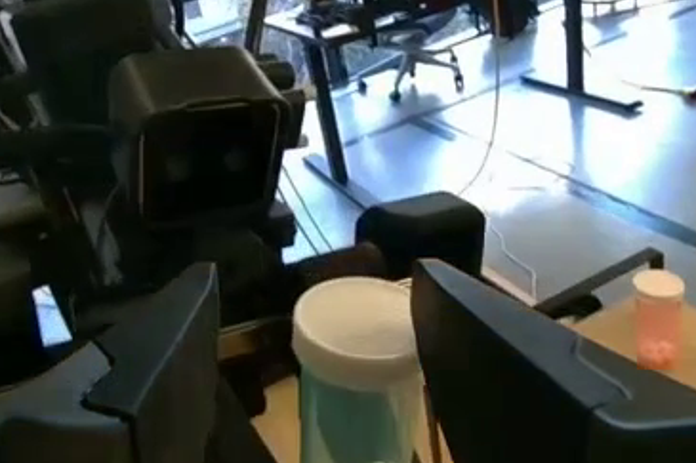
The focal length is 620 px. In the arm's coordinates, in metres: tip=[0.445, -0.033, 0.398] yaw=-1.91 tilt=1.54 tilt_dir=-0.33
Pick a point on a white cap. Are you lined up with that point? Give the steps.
White cap: at (355, 342)
Going straight down, the gripper lands at: (337, 323)
Gap right in the picture ≈ 0.003 m
Gap up in the picture ≈ -0.004 m
Picture right, in the arm's axes = (cos(yaw), sin(yaw)) = (cos(-1.91), sin(-1.91)) = (-0.333, -0.943)
Picture up, in the arm's axes = (-sin(yaw), cos(yaw)) = (0.943, -0.333)
Move = gap right * picture right + gap up * picture up = 0.003 * (-0.333, -0.943) + (-0.004) * (0.943, -0.333) = (-0.005, -0.001) m
Target = tip + move = (0.445, -0.033) + (-0.005, -0.001) = (0.440, -0.034) m
Length of the move = sqrt((-0.005)^2 + (-0.001)^2) = 0.005 m
Lined up (within 0.02 m)? 0.005 < 0.02, so yes
